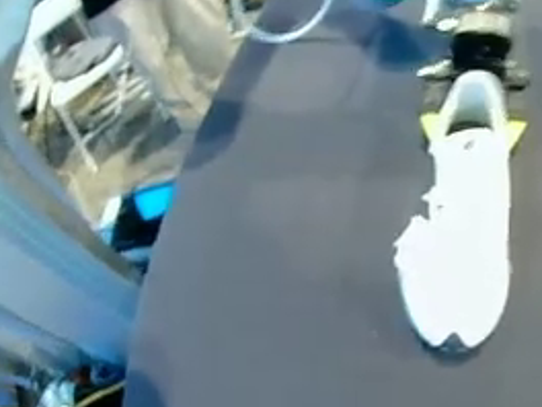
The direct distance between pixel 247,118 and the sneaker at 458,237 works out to 40 cm.
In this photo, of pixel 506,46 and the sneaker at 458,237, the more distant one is pixel 506,46.
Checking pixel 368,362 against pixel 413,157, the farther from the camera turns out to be pixel 413,157.
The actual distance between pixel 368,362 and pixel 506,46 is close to 38 cm.
